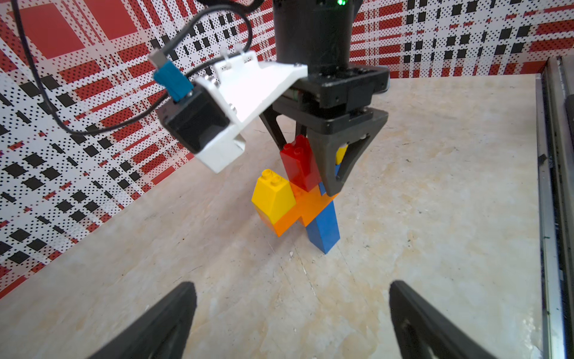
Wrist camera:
grip width for the yellow brick at column 273, row 198: 1.5 inches
